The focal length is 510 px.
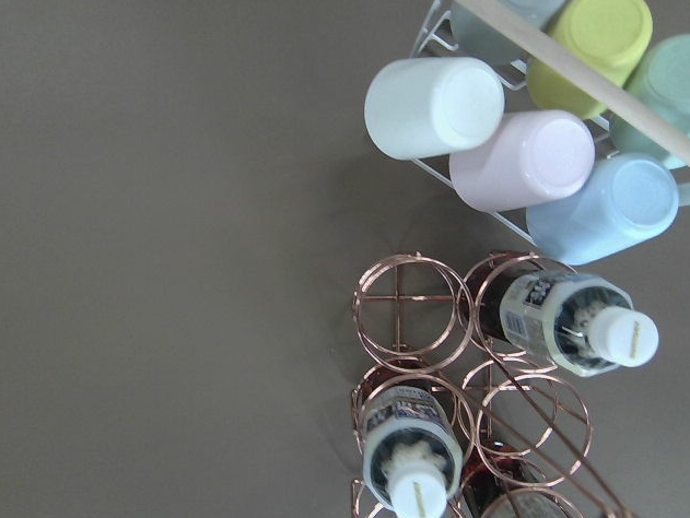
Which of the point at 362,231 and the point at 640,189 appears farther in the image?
the point at 362,231

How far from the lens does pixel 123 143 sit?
0.477 meters

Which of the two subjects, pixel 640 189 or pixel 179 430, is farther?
pixel 179 430

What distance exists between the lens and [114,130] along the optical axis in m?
0.476

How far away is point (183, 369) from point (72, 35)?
32.9 cm

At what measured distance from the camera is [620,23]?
0.354 m

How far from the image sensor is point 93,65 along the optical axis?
18.60 inches

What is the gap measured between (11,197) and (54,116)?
86 millimetres

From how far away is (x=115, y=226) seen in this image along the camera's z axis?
1.577ft

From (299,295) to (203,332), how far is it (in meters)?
0.098

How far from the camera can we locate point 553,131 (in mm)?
328

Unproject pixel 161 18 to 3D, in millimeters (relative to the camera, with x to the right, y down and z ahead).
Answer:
(-171, -225, 474)

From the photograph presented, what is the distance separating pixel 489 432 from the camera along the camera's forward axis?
49.7 cm

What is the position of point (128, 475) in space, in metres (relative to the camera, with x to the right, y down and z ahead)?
(-0.210, 0.211, 0.492)

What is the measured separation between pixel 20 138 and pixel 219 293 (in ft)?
0.764

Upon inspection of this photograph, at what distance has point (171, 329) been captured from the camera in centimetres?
48.8

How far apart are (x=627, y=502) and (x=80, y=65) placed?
691 mm

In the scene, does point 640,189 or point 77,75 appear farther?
point 77,75

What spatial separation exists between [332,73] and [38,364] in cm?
39.4

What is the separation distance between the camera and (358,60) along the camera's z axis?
1.598 ft

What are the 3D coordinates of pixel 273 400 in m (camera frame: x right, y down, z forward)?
(-0.069, 0.138, 0.497)
